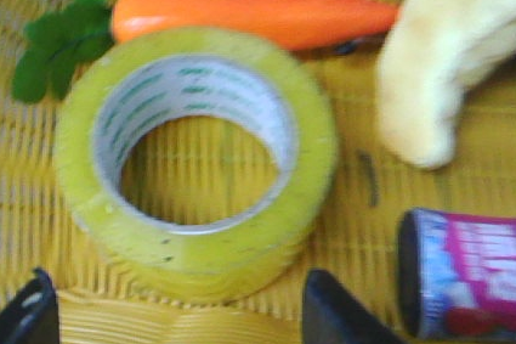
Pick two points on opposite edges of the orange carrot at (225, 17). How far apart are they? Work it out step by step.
Real size ≈ 13.4 cm
Edge pixels: (112, 13), (392, 23)
Size in pixels = sqrt((392 - 112)^2 + (23 - 13)^2) = 280 px
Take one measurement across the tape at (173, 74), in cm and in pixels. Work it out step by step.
Real size ≈ 11.3 cm
Edge pixels: (73, 89), (312, 224)
Size in pixels = sqrt((312 - 73)^2 + (224 - 89)^2) = 274 px
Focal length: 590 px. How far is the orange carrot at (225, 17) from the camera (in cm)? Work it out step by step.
Distance from the camera = focal length * real size / size in pixels = 590 * 13.4 / 280 = 28.2 cm
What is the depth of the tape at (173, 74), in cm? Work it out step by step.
Distance from the camera = focal length * real size / size in pixels = 590 * 11.3 / 274 = 24.3 cm
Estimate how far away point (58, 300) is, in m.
0.241
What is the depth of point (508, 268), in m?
0.203
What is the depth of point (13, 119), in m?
0.270
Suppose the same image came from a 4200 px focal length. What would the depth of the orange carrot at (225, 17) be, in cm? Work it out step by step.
Distance from the camera = focal length * real size / size in pixels = 4200 * 13.4 / 280 = 201.0 cm
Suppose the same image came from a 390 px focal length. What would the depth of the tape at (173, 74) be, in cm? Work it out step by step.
Distance from the camera = focal length * real size / size in pixels = 390 * 11.3 / 274 = 16.1 cm
